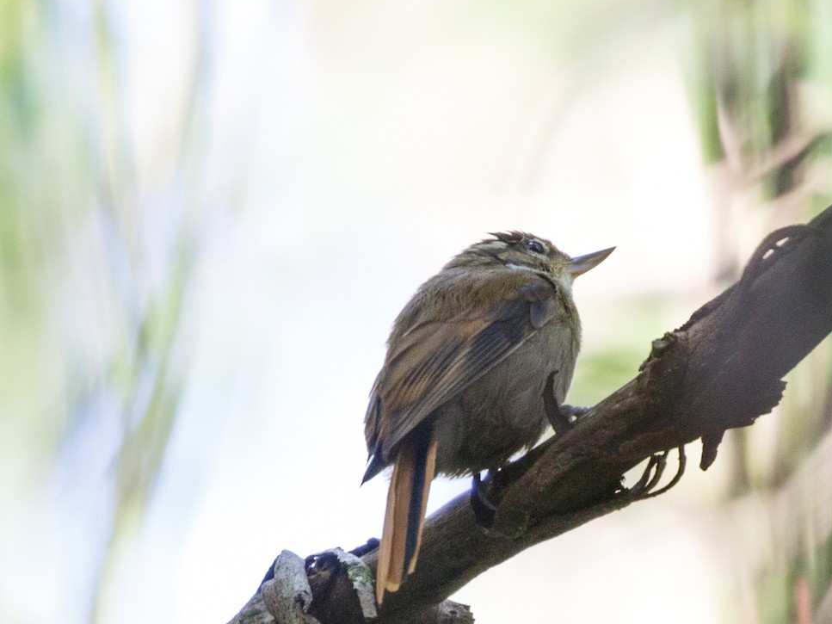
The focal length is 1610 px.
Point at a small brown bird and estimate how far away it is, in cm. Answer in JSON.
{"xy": [468, 375], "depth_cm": 47.7}
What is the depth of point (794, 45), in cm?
27.8
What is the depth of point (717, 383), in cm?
31.4
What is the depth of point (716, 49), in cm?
28.8
